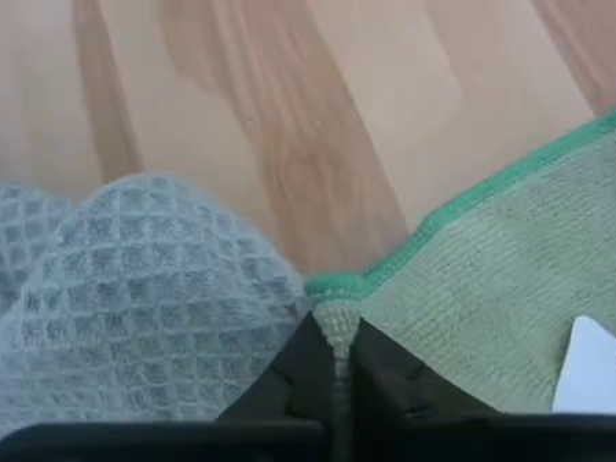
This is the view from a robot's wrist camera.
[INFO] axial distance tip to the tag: 2.2 cm
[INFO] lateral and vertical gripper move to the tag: right by 9.1 cm, down by 3.3 cm
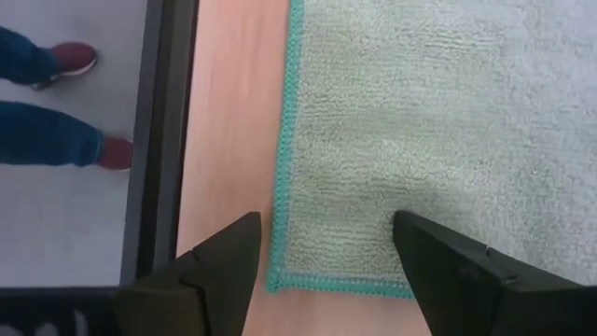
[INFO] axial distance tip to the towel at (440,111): 1.0 cm
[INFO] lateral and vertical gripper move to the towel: right by 3.9 cm, up by 3.7 cm
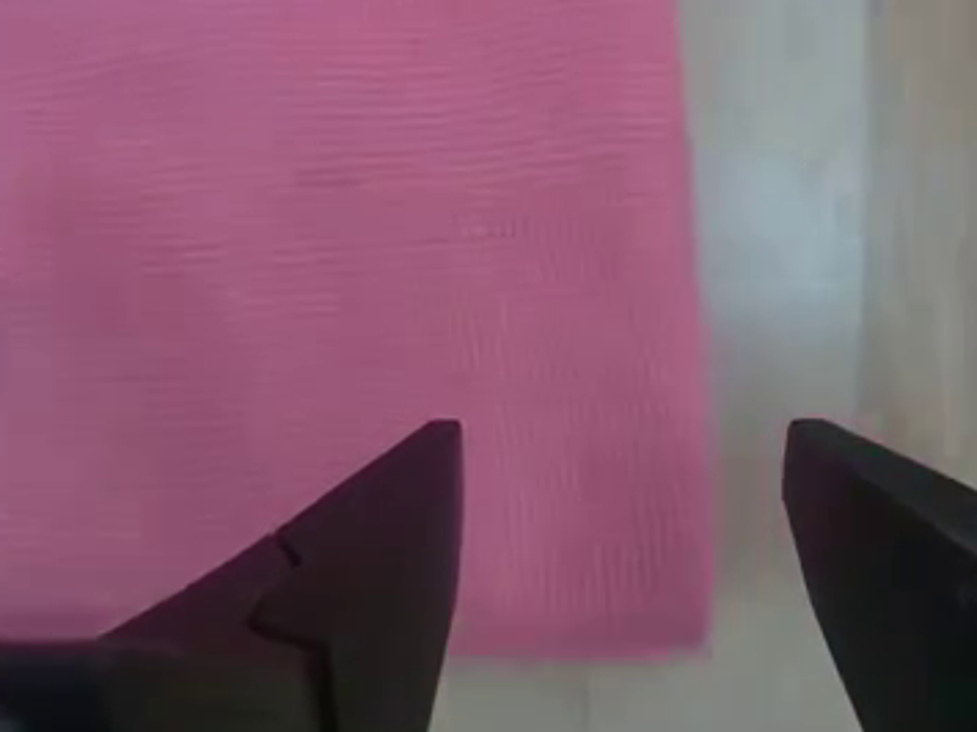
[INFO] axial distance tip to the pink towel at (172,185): 4.1 cm
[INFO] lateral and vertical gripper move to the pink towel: left by 6.8 cm, up by 2.3 cm
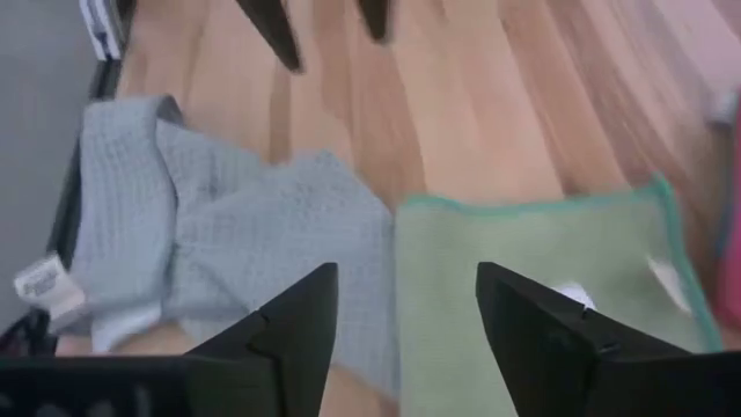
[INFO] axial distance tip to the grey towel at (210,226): 11.6 cm
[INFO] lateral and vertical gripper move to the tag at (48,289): left by 19.3 cm, down by 6.0 cm
